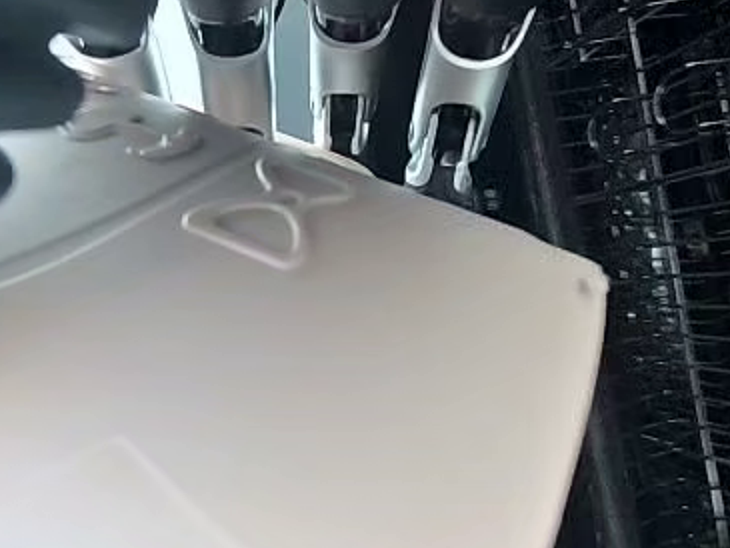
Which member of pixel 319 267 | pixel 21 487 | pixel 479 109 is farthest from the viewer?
pixel 479 109

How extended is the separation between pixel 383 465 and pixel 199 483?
2.3 cm

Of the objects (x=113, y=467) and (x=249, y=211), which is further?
(x=249, y=211)

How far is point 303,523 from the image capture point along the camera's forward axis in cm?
7.6

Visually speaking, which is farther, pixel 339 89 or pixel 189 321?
pixel 339 89

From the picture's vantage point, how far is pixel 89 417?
0.249 ft

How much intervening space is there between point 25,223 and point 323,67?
0.082m

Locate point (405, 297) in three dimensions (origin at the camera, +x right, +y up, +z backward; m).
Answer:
(0.006, -0.003, -0.094)

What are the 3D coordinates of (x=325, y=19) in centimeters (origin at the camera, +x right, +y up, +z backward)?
(-0.9, 5.4, -13.3)

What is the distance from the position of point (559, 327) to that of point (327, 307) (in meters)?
0.034

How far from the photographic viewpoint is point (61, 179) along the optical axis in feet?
0.298

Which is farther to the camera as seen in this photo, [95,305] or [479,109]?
[479,109]

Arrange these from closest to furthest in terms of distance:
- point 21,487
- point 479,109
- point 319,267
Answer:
1. point 21,487
2. point 319,267
3. point 479,109

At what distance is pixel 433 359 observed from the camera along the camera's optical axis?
0.290 feet

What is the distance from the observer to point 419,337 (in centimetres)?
9.0

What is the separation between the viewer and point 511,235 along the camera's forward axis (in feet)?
0.351

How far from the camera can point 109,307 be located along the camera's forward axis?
0.271 ft

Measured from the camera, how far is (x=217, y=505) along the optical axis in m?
0.075

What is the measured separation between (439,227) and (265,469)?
4.8 cm

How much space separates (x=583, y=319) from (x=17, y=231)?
8.3cm

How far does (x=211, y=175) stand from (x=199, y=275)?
0.019 m

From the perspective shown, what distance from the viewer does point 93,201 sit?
9.0cm

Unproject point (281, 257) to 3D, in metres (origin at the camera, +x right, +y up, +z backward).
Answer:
(-0.012, 0.002, -0.092)
